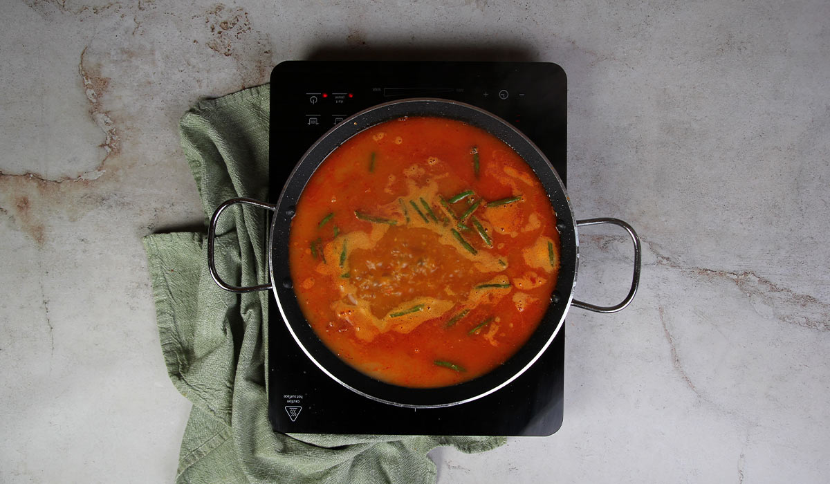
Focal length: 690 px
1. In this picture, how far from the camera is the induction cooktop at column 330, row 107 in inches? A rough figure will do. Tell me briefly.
About 26 inches.
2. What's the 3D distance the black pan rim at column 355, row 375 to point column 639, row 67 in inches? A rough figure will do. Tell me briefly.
My estimate is 17 inches.
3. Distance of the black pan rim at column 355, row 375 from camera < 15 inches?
no
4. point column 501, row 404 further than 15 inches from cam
yes
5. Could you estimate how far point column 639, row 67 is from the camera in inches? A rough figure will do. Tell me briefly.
I'd say 28 inches.
